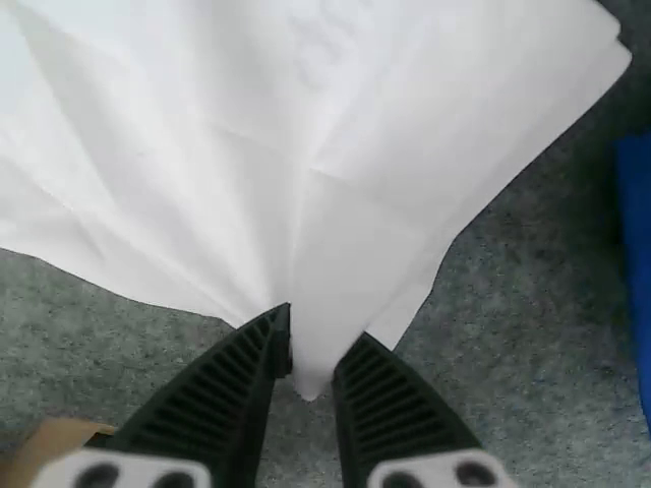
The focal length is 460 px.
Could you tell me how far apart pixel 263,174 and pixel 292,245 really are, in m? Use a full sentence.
The estimated distance from pixel 292,245 to pixel 263,174 is 0.024 m.
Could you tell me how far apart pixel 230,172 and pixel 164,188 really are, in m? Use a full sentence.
The estimated distance from pixel 164,188 to pixel 230,172 is 0.021 m.
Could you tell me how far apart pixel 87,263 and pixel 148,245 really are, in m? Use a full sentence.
The estimated distance from pixel 148,245 to pixel 87,263 is 0.027 m.
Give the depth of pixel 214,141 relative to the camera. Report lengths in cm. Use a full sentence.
Along the camera's viewing axis, pixel 214,141 is 13.6 cm out.
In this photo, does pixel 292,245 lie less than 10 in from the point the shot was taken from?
Yes.
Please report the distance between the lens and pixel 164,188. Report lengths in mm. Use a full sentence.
The z-distance from the camera to pixel 164,188 is 141 mm.
